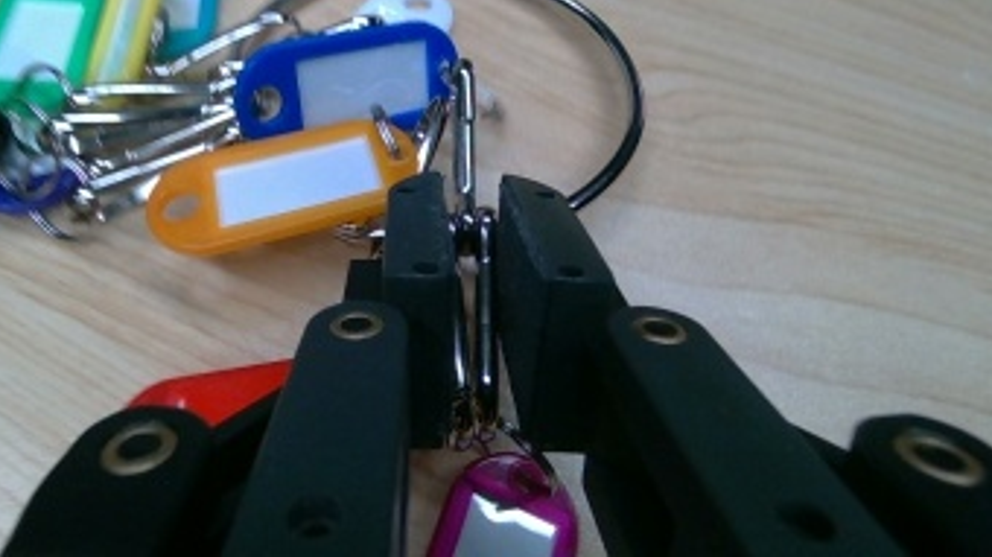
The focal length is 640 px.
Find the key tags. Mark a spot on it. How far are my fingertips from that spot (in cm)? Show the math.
Where the fingertips would meet: pixel (469, 243), depth ≈ 11.2 cm
Key tags: pixel (301, 141), depth ≈ 12.4 cm
Forward = object depth − fingertip depth = 12.4 − 11.2 = 1.2 cm
Right of the fingertips ≈ -3.2 cm
Down from the fingertips ≈ -1.9 cm
Distance = √(forward² + right² + down²) = √(1.2² + (-3.2)² + (-1.9)²) = 3.9 cm
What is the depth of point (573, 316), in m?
0.076
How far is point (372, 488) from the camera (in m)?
0.050
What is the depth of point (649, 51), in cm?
15.3
